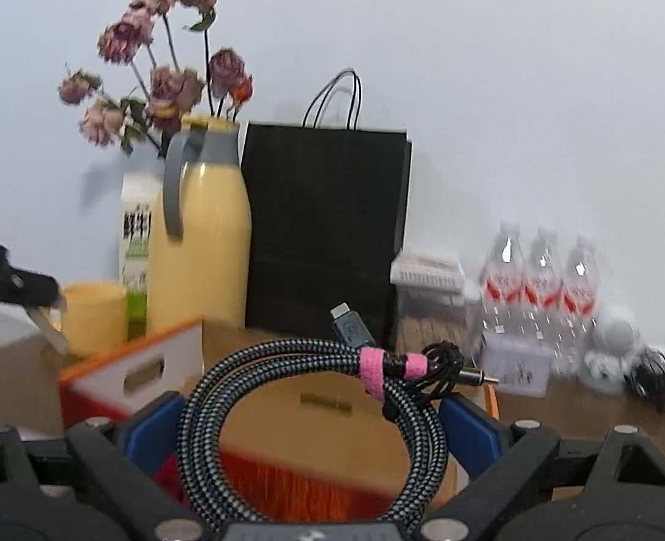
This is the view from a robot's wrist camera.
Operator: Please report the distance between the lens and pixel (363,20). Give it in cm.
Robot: ~69.0 cm
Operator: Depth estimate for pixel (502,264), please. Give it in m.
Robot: ~0.663 m
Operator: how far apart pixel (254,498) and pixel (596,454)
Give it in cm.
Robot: ~22.7 cm
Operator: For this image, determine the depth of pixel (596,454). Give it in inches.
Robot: ~3.1 in
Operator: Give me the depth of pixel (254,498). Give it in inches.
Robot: ~10.0 in
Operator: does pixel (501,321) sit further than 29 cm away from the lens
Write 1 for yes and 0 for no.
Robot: 1
